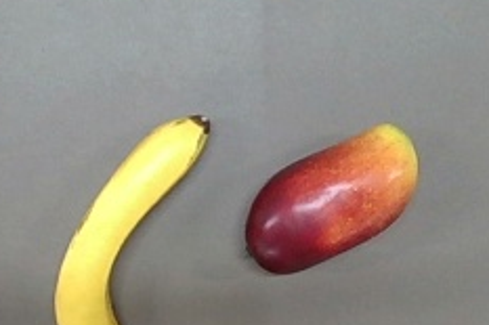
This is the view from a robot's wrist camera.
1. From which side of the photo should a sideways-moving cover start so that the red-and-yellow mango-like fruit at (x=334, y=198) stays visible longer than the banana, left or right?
left
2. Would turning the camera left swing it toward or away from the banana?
toward
